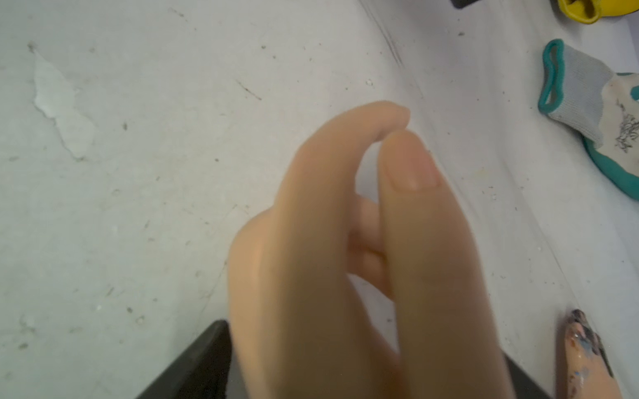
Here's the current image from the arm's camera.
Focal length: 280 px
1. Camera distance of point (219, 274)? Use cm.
Looks like 11.4 cm.
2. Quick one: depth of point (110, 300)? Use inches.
Depth: 4.0 in.
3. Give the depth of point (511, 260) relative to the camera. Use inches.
Around 7.1 in.
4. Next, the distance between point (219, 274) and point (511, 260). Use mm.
180 mm or so.
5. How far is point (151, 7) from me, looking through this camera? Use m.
Maybe 0.114 m.
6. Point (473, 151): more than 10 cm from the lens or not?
Yes.
